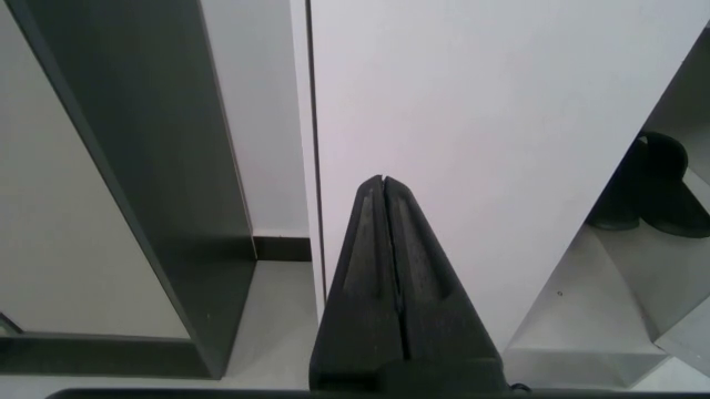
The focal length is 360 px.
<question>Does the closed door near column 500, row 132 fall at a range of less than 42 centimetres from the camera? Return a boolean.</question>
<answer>True</answer>
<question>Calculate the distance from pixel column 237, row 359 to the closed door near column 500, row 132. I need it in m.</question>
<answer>Somewhere around 0.547 metres.</answer>
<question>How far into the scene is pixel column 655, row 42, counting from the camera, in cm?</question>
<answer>Around 21.9 centimetres.</answer>
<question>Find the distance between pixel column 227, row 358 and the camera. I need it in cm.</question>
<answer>It's 59.8 centimetres away.</answer>
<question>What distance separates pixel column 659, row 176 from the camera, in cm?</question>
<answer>Its depth is about 40.7 centimetres.</answer>
